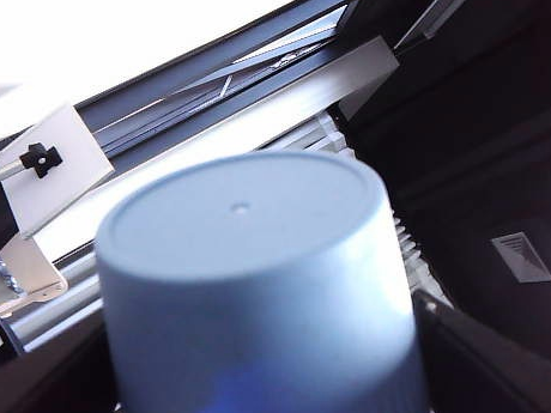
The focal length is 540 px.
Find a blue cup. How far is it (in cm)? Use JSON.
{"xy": [250, 296], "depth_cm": 8.9}
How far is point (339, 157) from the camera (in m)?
0.115
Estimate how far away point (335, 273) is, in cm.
9.3
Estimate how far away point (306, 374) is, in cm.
9.2
